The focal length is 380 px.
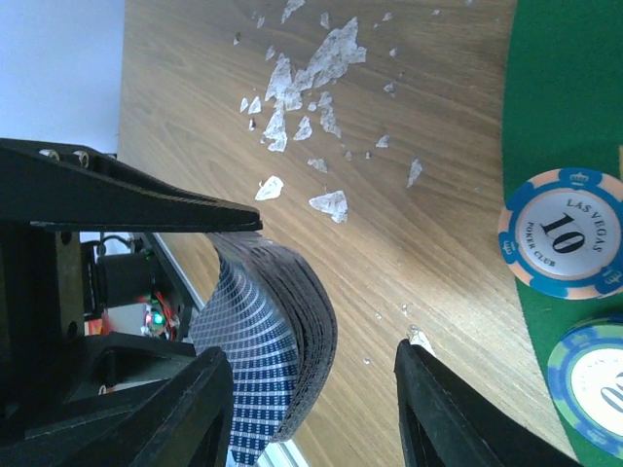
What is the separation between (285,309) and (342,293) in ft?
0.424

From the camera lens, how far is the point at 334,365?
0.230 meters

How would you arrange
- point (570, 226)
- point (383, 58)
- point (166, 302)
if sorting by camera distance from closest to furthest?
1. point (570, 226)
2. point (383, 58)
3. point (166, 302)

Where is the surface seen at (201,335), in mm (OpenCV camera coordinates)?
(-43, 39, 147)

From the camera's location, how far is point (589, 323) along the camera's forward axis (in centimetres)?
11.5

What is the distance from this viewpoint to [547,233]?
0.118 meters

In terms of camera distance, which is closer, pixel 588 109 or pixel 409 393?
pixel 409 393

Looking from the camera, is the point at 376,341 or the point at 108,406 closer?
the point at 108,406

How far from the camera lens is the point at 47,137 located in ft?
1.891

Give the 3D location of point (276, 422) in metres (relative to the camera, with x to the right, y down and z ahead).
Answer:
(-0.009, 0.047, 0.096)

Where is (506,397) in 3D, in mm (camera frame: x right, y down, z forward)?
(77, 64, 150)

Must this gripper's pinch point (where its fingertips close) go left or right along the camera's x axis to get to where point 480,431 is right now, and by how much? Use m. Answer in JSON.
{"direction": "right", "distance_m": 0.024}

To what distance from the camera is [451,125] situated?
6.32 inches

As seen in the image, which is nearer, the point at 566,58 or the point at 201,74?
the point at 566,58

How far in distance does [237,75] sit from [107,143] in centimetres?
44.0

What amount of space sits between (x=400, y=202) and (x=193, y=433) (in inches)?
5.58

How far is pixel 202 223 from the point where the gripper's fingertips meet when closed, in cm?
5.5

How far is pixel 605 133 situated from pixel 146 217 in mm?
142

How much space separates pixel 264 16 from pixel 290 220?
0.472 feet

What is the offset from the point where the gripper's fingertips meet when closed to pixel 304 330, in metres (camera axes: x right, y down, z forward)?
(-0.003, -0.008, 0.003)

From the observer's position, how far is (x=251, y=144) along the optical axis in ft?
0.940

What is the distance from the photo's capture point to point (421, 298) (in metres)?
0.178

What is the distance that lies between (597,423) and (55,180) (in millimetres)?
168

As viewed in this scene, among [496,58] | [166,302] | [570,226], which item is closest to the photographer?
[570,226]

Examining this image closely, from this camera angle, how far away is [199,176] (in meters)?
0.366

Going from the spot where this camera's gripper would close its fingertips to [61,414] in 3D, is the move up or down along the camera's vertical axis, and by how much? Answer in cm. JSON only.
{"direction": "down", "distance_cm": 2.1}

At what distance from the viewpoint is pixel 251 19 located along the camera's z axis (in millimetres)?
275
